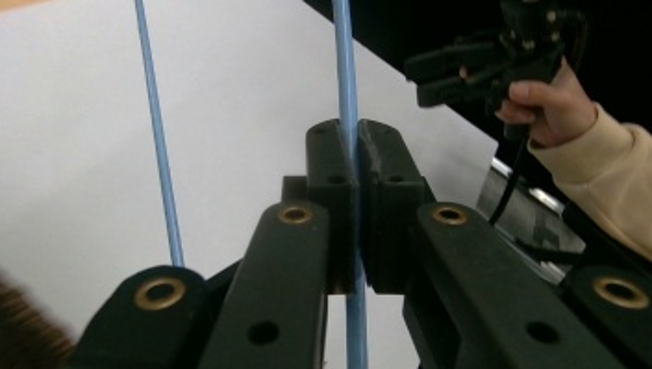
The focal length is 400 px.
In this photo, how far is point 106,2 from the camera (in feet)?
1.471

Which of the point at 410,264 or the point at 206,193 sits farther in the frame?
the point at 206,193

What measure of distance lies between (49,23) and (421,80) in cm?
37.9

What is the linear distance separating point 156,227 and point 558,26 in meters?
0.376

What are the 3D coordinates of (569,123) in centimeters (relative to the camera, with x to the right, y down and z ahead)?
(23.2, -5.8, 38.3)

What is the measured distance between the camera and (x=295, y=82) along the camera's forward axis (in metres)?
0.493

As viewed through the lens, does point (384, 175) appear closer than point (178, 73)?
Yes

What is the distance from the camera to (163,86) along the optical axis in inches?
15.97

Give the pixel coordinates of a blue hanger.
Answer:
(343, 54)

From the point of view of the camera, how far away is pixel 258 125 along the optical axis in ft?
1.396

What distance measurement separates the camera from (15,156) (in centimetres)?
30.2

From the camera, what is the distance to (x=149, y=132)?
0.365 m

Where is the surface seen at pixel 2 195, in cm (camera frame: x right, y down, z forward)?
(-23.0, 0.8, 28.2)

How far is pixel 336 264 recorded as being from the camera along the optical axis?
8.9 centimetres

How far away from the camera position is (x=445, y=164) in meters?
0.510

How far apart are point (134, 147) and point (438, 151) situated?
357mm

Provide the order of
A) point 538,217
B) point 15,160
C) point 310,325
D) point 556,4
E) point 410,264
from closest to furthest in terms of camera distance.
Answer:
point 310,325
point 410,264
point 15,160
point 556,4
point 538,217

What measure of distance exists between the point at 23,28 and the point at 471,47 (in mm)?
435
